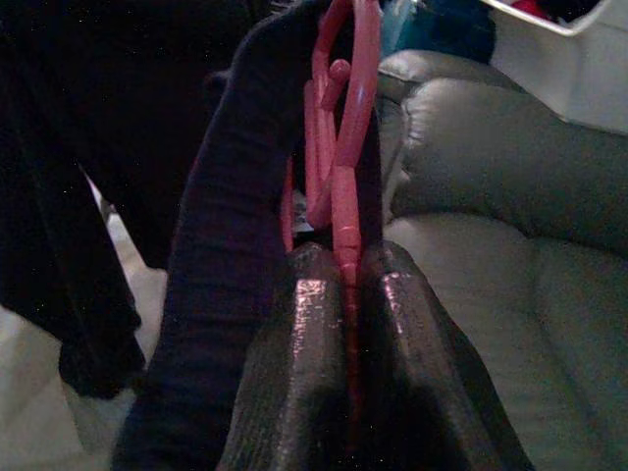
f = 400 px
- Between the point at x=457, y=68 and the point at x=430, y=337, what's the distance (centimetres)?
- 84.0 cm
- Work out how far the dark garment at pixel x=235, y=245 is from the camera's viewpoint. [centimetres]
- 14.2 cm
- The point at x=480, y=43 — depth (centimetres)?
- 88.0 cm
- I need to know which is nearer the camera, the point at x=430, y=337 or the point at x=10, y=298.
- The point at x=430, y=337
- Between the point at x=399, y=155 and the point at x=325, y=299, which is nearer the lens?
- The point at x=325, y=299
